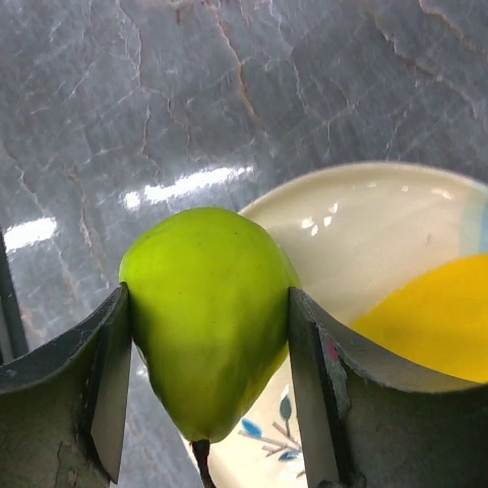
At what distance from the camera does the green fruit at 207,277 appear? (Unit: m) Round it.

The green fruit at 207,277 sits about 0.13 m away.

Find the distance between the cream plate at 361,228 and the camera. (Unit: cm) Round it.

Approximately 19 cm.

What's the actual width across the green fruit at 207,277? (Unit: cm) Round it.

The green fruit at 207,277: about 6 cm.

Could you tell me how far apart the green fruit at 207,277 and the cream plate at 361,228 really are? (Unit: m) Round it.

They're about 0.10 m apart.

